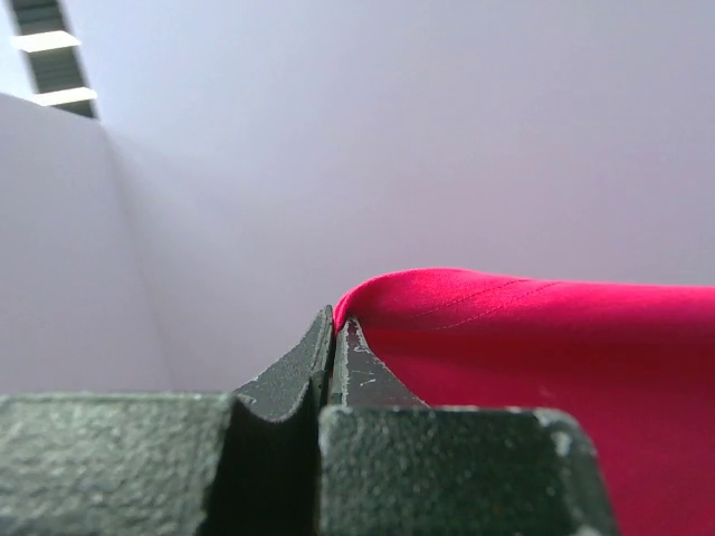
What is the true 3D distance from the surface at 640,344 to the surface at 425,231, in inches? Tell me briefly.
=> Close to 23.3 inches.
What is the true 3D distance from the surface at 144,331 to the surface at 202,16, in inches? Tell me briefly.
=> Close to 20.7 inches.
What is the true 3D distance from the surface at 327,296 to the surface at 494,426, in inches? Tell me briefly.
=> Close to 28.6 inches.
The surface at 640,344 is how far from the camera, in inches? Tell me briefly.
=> The camera is 5.6 inches from the surface at 640,344.
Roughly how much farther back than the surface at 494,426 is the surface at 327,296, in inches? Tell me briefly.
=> Looks like 28.5 inches.
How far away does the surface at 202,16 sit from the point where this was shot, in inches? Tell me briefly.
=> Its depth is about 27.3 inches.
